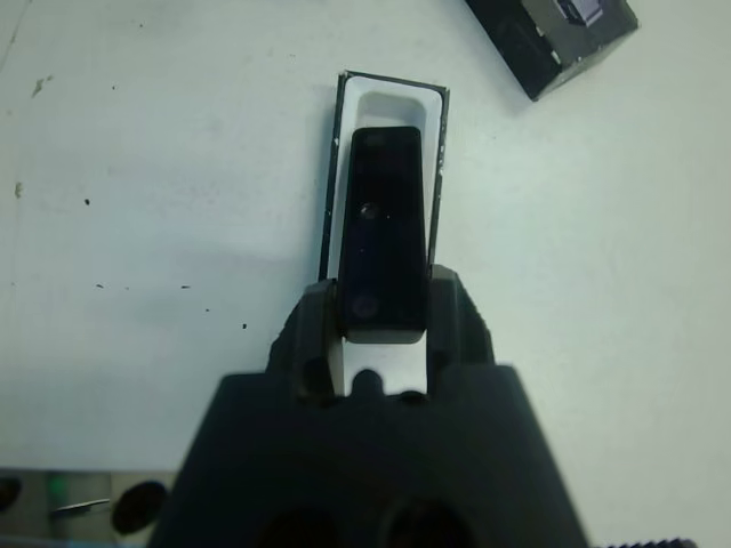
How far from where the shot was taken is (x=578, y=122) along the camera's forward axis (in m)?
0.181

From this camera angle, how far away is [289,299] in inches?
6.35

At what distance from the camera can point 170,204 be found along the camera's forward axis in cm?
15.6

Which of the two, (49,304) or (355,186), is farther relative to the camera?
(49,304)

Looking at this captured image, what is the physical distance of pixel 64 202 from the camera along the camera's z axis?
151 millimetres

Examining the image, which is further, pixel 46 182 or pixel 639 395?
pixel 639 395

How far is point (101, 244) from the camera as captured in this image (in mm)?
152

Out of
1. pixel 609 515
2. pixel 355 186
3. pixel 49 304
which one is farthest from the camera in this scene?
pixel 609 515

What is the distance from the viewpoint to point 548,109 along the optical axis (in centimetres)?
18.0

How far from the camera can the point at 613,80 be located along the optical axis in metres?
0.184

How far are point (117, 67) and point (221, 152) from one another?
0.062 metres

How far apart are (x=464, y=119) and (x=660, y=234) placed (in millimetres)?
125

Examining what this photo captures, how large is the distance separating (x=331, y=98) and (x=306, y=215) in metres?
0.059

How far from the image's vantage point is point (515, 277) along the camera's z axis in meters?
0.175

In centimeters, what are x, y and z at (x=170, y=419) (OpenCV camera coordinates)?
(-9.5, 5.8, 15.5)

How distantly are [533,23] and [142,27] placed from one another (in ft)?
0.602

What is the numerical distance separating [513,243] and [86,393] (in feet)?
0.706

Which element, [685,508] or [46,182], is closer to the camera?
[46,182]

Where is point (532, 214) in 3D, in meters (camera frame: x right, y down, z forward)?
(0.081, -0.041, 0.177)

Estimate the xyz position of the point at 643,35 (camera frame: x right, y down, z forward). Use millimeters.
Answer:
(153, -148, 188)

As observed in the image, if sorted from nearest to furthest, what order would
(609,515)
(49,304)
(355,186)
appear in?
(355,186) < (49,304) < (609,515)

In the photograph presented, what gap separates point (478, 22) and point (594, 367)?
192mm

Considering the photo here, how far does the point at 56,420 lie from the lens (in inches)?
5.89
